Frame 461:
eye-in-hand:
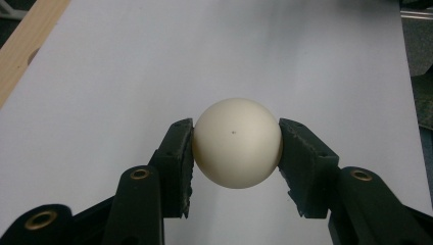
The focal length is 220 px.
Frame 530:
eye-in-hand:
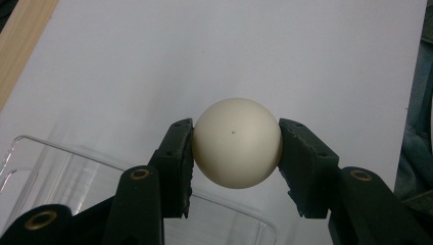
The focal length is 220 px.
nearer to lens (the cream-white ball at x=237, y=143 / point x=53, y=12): the cream-white ball at x=237, y=143
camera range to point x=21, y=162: 28.6 centimetres
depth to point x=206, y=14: 30.7 centimetres
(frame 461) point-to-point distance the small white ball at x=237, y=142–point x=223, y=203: 16.6 centimetres
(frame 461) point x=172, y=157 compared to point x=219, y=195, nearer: point x=172, y=157
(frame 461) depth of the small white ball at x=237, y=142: 7.2 centimetres
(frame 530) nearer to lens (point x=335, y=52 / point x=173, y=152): point x=173, y=152
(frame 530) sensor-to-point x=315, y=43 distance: 28.2 centimetres
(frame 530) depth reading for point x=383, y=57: 27.1 centimetres
